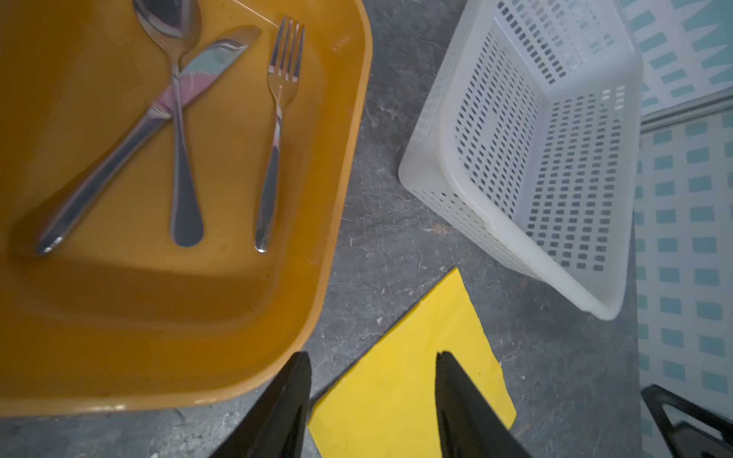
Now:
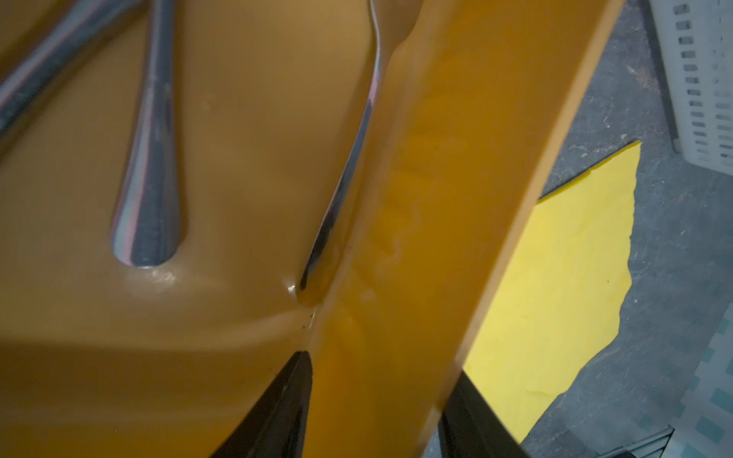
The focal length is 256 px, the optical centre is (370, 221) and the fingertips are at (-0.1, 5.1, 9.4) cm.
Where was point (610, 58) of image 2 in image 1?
[406, 230]
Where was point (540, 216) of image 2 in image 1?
[385, 349]
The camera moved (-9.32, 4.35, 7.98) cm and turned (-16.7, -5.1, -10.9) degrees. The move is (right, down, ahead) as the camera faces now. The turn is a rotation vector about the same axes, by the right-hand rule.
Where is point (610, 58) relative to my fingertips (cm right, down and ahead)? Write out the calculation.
In image 1: (406, 230)
Lens distortion: small
With the camera's turn undone = (406, 230) rotated by (16.7, 5.1, 10.9) degrees = (436, 163)
Parallax in x = 436 − 610 = -174 px
Pixels from centre = 436 − 370 = 66 px
Depth = (focal length × move right − pixels from centre × move ahead) / parallax = (256 × (-9.32) − 66 × 7.98) / (-174) = (-2385.92 − 526.68) / (-174) = -2912.6 / (-174) = 16.7 cm
Right of the camera ≈ 15.7 cm
Down from the camera ≈ -9.9 cm
From the fingertips = (right, down, depth) − fingertips = (15.7, -9.9, 16.7) − (-0.1, 5.1, 9.4) = (15.8, -15.0, 7.3) cm
Between the fingers? no
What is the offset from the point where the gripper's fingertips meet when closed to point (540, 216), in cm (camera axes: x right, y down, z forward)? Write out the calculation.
In image 1: (385, 349)
Lens distortion: small
With the camera's turn undone = (385, 349) rotated by (16.7, 5.1, 10.9) degrees = (390, 269)
Parallax in x = 390 − 540 = -150 px
Pixels from centre = 390 − 370 = 20 px
Depth = (focal length × move right − pixels from centre × move ahead) / parallax = (256 × (-9.32) − 20 × 7.98) / (-150) = (-2385.92 − 159.6) / (-150) = -2545.52 / (-150) = 17.0 cm
Right of the camera = (x − centre x) × depth / focal length = (540 − 370) × 17.0 / 256 = 11.3 cm
Down from the camera = (y − centre y) × depth / focal length = (216 − 221) × 17.0 / 256 = -0.3 cm
From the fingertips = (right, down, depth) − fingertips = (11.3, -0.3, 17.0) − (-0.1, 5.1, 9.4) = (11.4, -5.4, 7.6) cm
Between the fingers? no
